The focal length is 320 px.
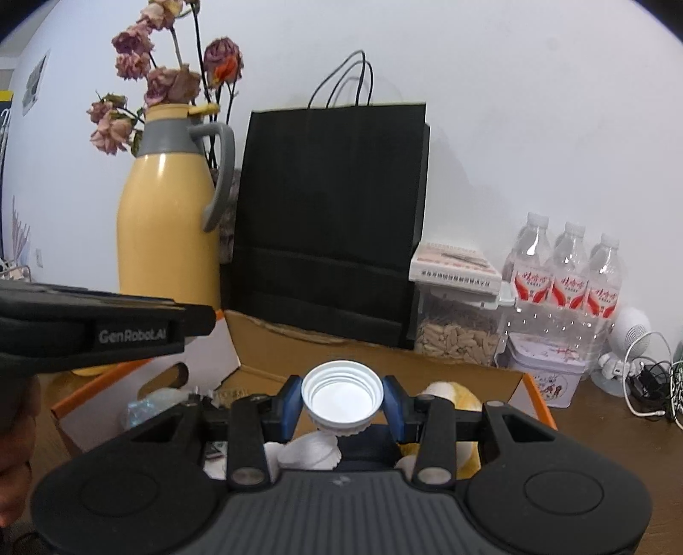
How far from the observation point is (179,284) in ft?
1.083

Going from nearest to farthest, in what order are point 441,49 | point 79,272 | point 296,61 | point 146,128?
1. point 146,128
2. point 441,49
3. point 296,61
4. point 79,272

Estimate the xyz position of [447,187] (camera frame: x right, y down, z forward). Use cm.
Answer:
(15.5, -17.8, 42.6)

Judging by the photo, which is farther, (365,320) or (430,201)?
(430,201)

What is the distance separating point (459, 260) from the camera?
0.347 m

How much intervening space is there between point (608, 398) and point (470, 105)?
1.584 feet

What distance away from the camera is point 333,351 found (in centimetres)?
31.1

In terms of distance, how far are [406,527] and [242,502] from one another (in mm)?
29

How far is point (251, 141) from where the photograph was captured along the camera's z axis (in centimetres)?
39.4

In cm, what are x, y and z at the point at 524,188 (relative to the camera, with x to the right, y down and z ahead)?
(26.8, -17.5, 38.6)

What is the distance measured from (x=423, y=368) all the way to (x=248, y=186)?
331mm

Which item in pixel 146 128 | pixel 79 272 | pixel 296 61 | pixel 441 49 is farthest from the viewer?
pixel 79 272

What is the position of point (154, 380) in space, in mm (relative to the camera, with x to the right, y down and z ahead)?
(-163, 63, 236)

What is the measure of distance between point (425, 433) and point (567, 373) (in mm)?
348

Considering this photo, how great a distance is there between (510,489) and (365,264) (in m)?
0.343

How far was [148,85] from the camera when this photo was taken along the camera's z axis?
28.9cm

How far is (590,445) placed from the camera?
249 mm

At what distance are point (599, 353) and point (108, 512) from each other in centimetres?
56.4

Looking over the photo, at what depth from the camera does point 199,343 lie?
0.983ft

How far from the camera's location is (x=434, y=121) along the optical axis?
0.399 metres

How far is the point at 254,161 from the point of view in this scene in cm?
39.9

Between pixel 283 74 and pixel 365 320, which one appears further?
pixel 283 74

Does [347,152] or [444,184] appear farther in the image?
[444,184]
